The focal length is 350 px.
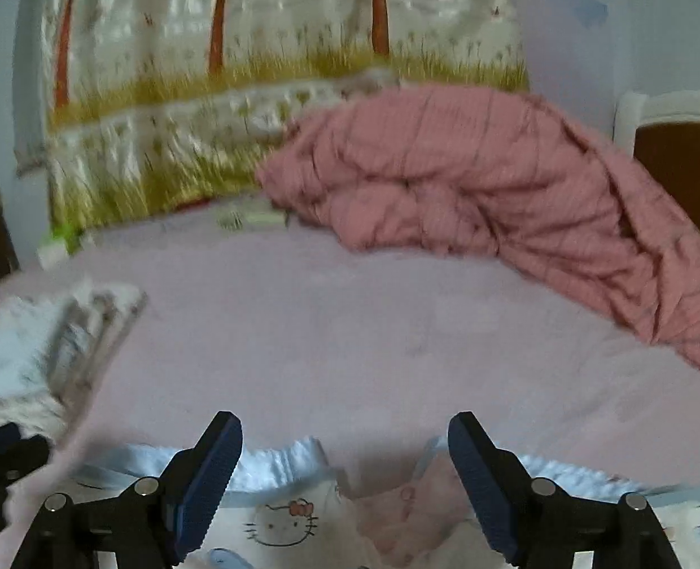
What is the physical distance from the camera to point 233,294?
0.458 metres

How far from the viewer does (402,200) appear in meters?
0.584

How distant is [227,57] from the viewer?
2.435ft

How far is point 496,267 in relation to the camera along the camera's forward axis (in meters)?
0.527

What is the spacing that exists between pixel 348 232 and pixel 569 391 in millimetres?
430

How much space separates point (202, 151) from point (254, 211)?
1.021 ft

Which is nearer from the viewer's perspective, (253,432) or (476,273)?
(253,432)

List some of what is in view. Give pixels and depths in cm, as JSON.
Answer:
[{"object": "unfolded cartoon-print pants", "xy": [300, 565], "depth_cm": 14.3}]

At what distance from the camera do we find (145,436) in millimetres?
238

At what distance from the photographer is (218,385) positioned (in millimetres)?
299

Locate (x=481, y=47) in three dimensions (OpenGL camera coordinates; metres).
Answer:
(0.367, 0.684, -0.760)

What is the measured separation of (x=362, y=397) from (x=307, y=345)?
3.69 inches

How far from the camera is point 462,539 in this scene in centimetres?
14.0

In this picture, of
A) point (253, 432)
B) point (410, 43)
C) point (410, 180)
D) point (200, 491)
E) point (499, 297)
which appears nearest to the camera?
point (200, 491)

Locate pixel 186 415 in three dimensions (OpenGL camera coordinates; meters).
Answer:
(-0.144, -0.112, -0.264)

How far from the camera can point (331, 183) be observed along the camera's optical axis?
608mm

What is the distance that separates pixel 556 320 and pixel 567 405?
0.154m

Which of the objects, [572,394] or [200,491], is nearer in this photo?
[200,491]
